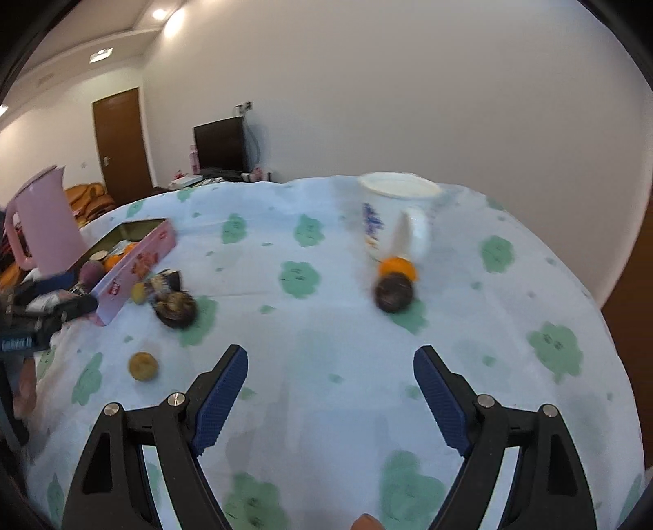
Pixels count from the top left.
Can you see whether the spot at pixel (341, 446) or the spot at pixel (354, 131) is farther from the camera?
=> spot at pixel (354, 131)
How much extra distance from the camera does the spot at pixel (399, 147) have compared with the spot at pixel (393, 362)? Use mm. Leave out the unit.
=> 915
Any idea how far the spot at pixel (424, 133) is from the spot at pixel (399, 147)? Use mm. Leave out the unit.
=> 159
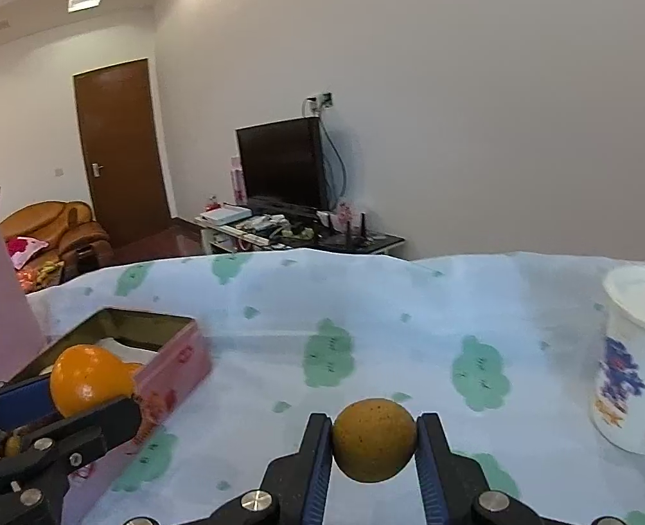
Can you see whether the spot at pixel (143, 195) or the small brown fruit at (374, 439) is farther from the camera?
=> spot at pixel (143, 195)
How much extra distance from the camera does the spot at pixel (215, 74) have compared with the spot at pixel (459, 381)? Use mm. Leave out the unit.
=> 2412
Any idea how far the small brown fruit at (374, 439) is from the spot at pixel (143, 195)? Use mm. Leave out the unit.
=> 4629
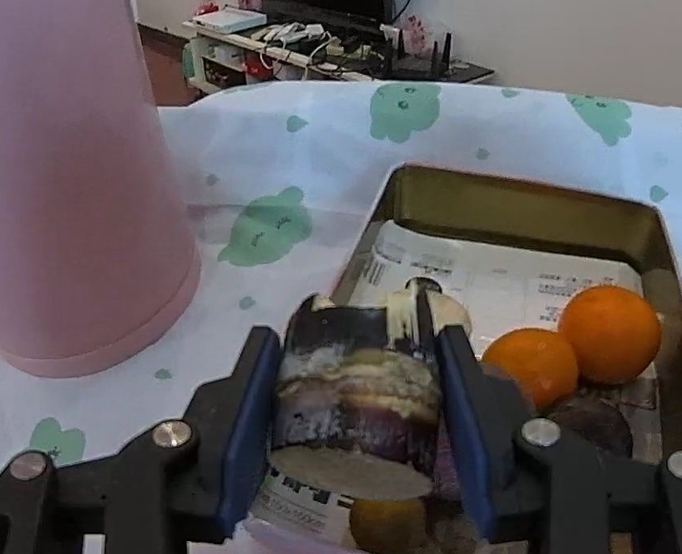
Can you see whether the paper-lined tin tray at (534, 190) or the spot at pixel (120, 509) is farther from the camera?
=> paper-lined tin tray at (534, 190)
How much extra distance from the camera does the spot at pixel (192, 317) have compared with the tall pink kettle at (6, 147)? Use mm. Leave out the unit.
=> 96
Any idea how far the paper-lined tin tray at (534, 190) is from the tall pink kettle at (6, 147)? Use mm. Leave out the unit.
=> 248
